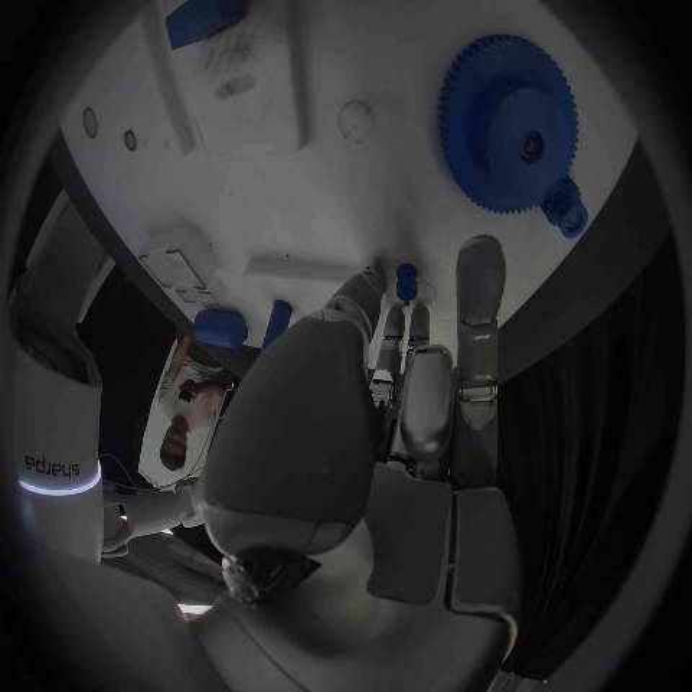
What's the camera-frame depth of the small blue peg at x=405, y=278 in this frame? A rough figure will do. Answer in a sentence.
The estimated depth of the small blue peg at x=405, y=278 from the camera is 12 cm.
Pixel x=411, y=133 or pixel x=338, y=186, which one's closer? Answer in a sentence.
From the camera's viewpoint, the closer of pixel x=338, y=186 and pixel x=411, y=133 is pixel x=411, y=133.
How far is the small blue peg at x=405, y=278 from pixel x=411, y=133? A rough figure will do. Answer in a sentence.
Between the small blue peg at x=405, y=278 and pixel x=411, y=133, the distance is 7 cm.
